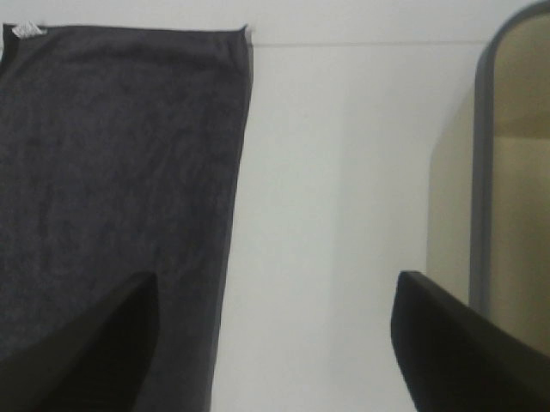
**Question:** For alignment with the beige bin near (516, 172), what lateral step should the arm take? Tell me briefly.
**Answer:** For the beige bin near (516, 172): 24.7 centimeters to the right.

**Question:** Please tell me the depth of the beige bin near (516, 172) as seen from the camera. Tell me briefly.
**Answer:** Somewhere near 43.4 centimeters.

